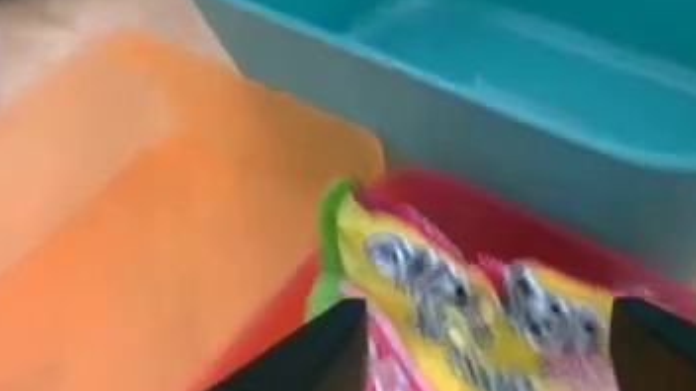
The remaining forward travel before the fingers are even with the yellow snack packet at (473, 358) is 5.3 centimeters.
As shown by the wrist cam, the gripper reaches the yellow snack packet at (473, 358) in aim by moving down.
